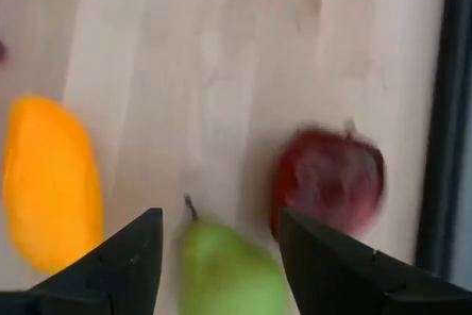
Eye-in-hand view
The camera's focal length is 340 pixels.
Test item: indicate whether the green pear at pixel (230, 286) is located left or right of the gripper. Right
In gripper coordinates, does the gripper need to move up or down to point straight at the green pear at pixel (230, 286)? Down
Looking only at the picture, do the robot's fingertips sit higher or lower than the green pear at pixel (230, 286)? Higher
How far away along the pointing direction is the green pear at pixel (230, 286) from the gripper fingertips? About 2.6 inches
